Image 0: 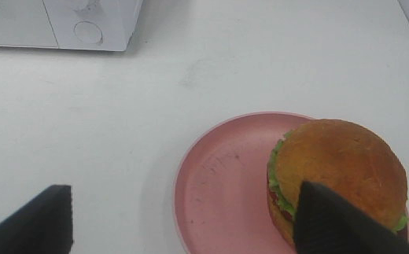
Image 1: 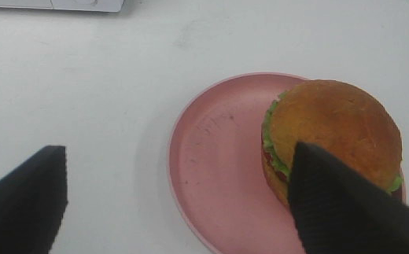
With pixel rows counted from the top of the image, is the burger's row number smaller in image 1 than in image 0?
yes
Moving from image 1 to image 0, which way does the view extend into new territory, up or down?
up
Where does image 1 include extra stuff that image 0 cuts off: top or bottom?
bottom
